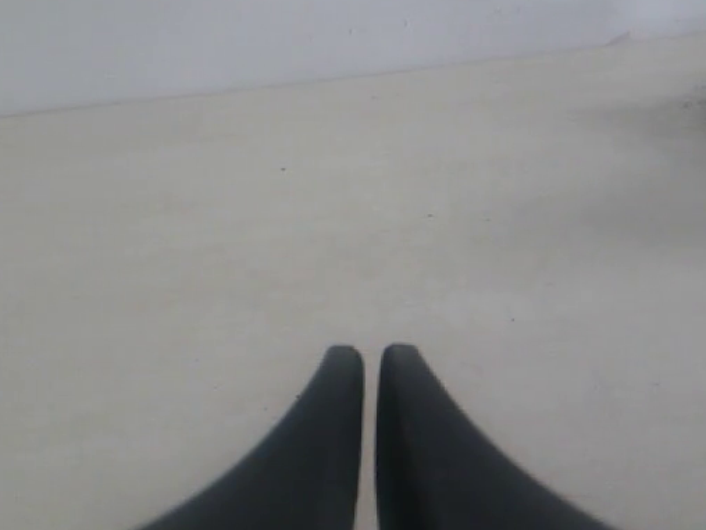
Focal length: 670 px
What's the z-distance of the spot at pixel [684, 412] from the camera?
A: 488 mm
B: 319 mm
C: 747 mm
=> B
I need to know which of the spot at pixel [261, 298] and the spot at pixel [621, 180] is farther from the camera.
A: the spot at pixel [621, 180]
B: the spot at pixel [261, 298]
=> A
Estimate the camera's range to the spot at pixel [24, 284].
A: 433 mm
B: 202 mm
=> A
For the log: distance between the spot at pixel [437, 42] and the spot at pixel [24, 284]?
A: 427 mm
B: 826 mm
=> A
